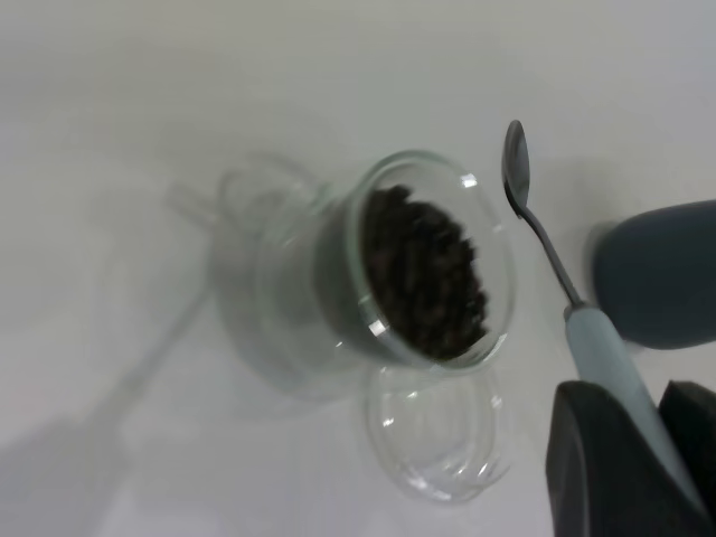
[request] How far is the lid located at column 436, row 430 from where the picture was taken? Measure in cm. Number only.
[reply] 34.9
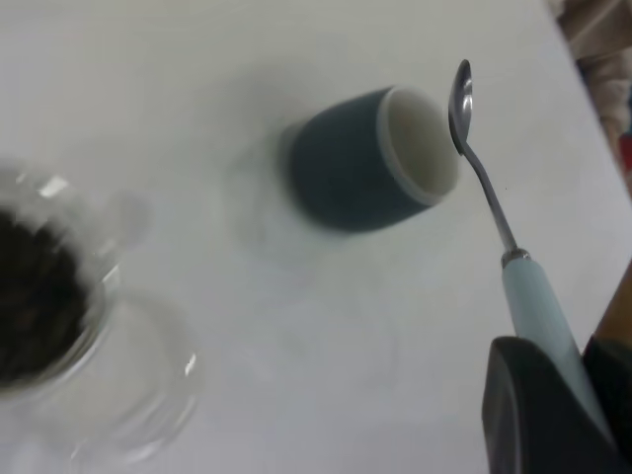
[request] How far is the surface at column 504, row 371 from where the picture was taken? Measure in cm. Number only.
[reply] 11.3
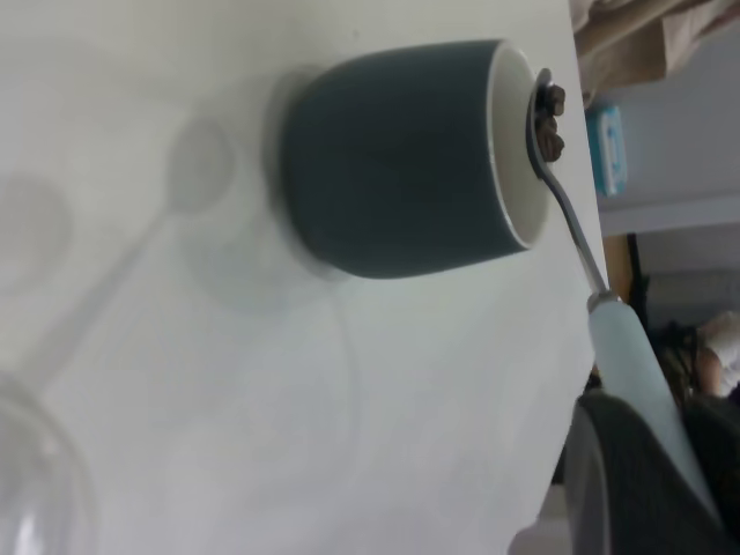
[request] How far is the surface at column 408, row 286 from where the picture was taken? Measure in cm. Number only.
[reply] 37.4
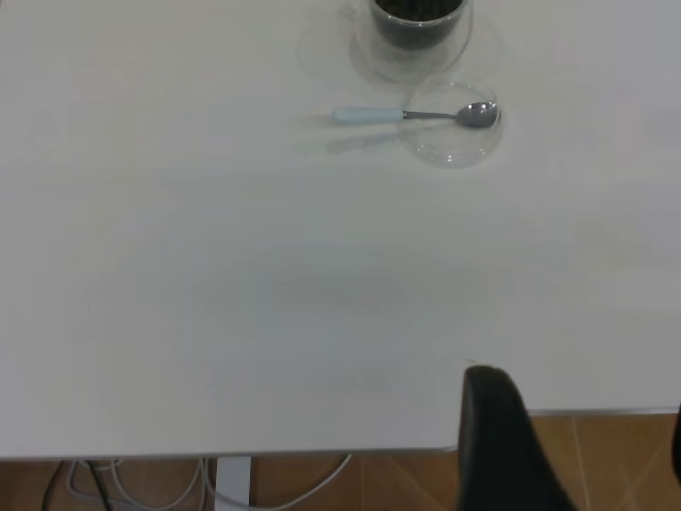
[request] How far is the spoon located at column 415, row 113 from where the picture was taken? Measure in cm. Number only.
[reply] 56.3
